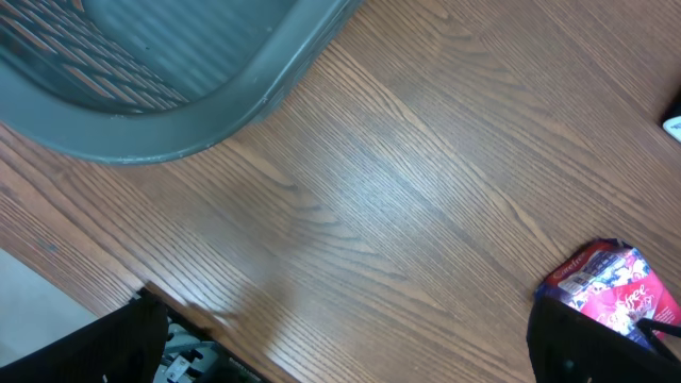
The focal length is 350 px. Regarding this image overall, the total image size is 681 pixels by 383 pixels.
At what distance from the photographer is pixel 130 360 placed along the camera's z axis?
0.078 meters

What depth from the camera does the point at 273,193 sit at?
0.413 meters

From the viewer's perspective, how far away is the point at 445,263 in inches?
17.28

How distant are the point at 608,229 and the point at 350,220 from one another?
1.150 feet

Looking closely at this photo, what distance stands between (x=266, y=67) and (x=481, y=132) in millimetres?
330

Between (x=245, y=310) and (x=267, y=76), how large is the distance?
1.039ft

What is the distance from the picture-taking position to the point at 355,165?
0.421 metres

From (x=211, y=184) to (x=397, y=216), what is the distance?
0.227m

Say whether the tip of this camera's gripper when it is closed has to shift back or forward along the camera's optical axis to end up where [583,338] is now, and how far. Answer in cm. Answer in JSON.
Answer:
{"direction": "back", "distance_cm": 2.3}

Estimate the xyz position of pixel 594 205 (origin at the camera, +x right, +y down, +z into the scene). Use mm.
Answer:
(337, 18, 457)

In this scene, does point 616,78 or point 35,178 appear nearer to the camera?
point 35,178

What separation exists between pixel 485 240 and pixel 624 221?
20.0 cm

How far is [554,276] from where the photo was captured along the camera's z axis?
1.478 ft

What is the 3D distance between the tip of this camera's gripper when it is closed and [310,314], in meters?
0.351

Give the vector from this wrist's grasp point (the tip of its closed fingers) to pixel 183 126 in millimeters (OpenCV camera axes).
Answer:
(-79, -67, 78)

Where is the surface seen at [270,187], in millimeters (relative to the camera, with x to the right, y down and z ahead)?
(-85, -6, 412)

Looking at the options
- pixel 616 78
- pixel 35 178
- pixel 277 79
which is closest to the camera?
pixel 277 79

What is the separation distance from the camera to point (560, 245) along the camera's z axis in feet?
1.492

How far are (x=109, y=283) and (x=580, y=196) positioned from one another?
0.599m

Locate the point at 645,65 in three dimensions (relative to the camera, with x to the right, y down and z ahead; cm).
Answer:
(40.3, -16.9, 45.5)

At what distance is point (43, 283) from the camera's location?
391 millimetres

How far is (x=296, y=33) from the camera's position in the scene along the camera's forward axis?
18.8 centimetres

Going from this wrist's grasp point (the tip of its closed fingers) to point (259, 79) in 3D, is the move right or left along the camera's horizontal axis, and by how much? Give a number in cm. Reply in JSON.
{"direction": "left", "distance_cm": 4.4}

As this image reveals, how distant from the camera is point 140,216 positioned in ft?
1.307

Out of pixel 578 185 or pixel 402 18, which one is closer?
pixel 402 18

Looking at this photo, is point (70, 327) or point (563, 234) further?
point (563, 234)

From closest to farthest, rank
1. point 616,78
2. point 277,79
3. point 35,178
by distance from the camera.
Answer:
point 277,79 → point 35,178 → point 616,78
